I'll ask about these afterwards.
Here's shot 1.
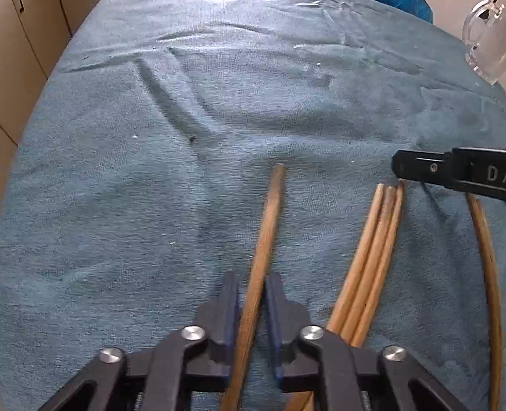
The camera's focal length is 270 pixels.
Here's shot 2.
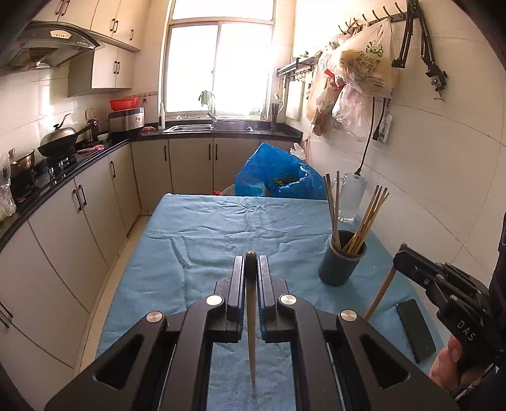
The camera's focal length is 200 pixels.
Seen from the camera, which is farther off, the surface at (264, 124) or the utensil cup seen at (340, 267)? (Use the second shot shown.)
The surface at (264, 124).
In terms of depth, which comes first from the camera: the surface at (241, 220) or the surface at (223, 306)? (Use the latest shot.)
The surface at (223, 306).
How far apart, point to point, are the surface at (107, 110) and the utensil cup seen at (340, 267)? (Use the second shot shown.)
225.1 cm.
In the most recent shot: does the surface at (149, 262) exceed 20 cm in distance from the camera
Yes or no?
Yes.
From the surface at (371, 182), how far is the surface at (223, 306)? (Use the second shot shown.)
83.5 cm.
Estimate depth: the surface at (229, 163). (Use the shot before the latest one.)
15.3 cm.
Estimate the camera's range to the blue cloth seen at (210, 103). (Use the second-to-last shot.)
17.0 cm.
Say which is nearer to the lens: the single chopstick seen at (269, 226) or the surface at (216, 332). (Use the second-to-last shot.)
The surface at (216, 332).
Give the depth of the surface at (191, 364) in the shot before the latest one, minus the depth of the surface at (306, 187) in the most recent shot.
-69.5 cm.
